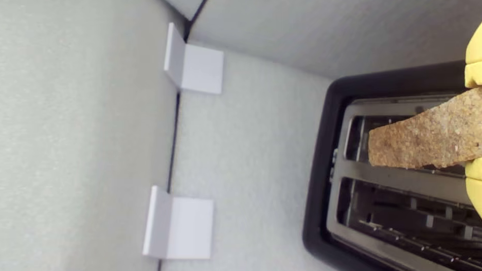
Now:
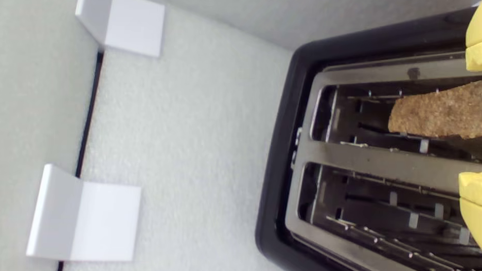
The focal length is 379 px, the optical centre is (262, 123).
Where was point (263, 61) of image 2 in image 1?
[303, 89]
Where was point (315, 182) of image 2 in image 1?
[349, 193]
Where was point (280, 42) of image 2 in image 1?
[315, 71]
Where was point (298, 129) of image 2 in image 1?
[334, 150]
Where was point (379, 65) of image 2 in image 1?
[395, 101]
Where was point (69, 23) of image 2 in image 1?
[159, 76]
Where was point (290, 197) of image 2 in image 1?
[330, 205]
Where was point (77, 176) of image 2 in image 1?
[168, 193]
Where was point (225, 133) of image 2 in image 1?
[275, 153]
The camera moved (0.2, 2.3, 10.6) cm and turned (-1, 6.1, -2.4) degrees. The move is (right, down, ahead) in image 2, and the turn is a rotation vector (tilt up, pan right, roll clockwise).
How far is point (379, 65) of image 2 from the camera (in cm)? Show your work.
In image 1: (395, 101)
Lens distortion: small
Without the rotation = (395, 101) rotated by (1, -6.1, 2.4) degrees = (352, 100)
Disparity in y = 100 - 65 = 35 px
Pixels from centre = 100 - 123 = -23 px
Depth = (focal length * move down - pixels from centre * move ahead) / disparity = (379 * 2.3 - (-23) * 10.6) / 35 = (871.7 - (-243.8)) / 35 = 1115.5 / 35 = 31.9 cm
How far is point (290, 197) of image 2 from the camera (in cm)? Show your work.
In image 1: (330, 205)
Lens distortion: small
Without the rotation = (330, 205) rotated by (1, -6.1, 2.4) degrees = (286, 199)
Disparity in x = 286 - 290 = -4 px, too small to triangulate
Depth by eye ~ 35.1 cm
